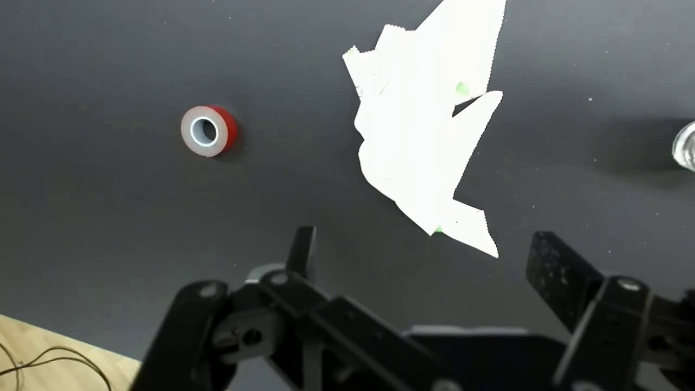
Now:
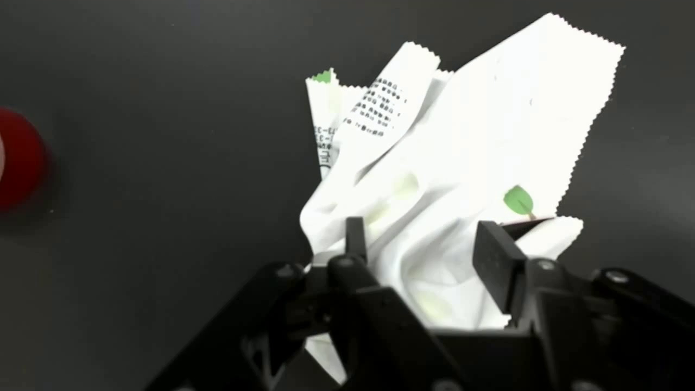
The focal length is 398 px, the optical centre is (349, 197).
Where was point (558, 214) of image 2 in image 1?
[487, 91]
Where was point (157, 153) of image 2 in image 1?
[282, 110]
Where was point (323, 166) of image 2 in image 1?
[360, 96]
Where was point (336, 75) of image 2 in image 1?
[357, 48]
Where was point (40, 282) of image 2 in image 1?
[248, 181]
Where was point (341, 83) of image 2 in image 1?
[360, 52]
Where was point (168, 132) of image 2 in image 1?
[285, 99]
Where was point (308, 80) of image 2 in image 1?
[343, 55]
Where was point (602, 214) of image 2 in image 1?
[512, 85]
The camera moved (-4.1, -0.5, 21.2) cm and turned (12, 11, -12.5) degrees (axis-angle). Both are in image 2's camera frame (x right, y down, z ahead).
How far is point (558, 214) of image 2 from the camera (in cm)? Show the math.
Match in image 1: (487, 91)
Lens distortion: small
With the camera's turn undone = (487, 91) rotated by (-12, -11, 12.5) degrees = (413, 201)
Parallax in x = 413 - 558 = -145 px
Pixels from centre = 413 - 349 = 64 px
Depth = (focal length * move right - pixels from centre * move ahead) / parallax = (398 * (-4.1) - 64 * 21.2) / (-145) = (-1631.8 - 1356.8) / (-145) = -2988.6 / (-145) = 20.6 cm
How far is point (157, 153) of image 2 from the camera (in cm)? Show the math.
Match in image 1: (282, 110)
Lens distortion: small
With the camera's turn undone = (282, 110) rotated by (-12, -11, 12.5) degrees = (215, 171)
Parallax in x = 215 - 157 = 58 px
Pixels from centre = 215 - 349 = -134 px
Depth = (focal length * move right - pixels from centre * move ahead) / parallax = (398 * (-4.1) - (-134) * 21.2) / 58 = (-1631.8 - (-2840.8)) / 58 = 1209 / 58 = 20.8 cm
